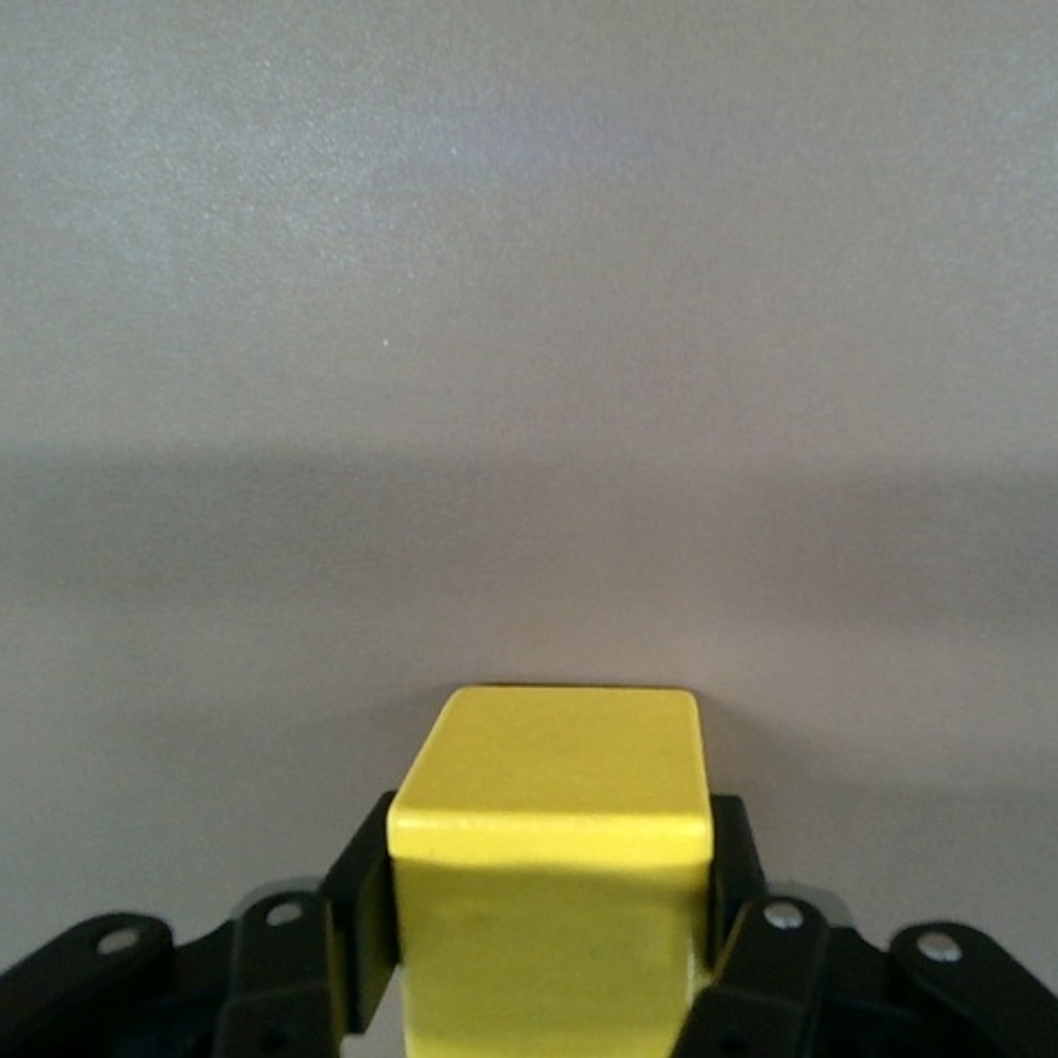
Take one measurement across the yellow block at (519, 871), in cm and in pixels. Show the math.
Actual size ≈ 4.8 cm
Opposite edges: (393, 871), (708, 871)
Size in the image = 708 - 393 = 315 px
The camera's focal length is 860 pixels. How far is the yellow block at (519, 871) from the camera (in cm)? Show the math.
Depth = focal length * actual size / size in the image = 860 * 4.8 / 315 = 13.1 cm
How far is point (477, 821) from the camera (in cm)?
13.0
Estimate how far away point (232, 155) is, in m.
0.160
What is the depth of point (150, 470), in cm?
17.6
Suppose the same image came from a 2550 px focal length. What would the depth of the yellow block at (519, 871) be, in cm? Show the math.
Depth = focal length * actual size / size in the image = 2550 * 4.8 / 315 = 38.9 cm
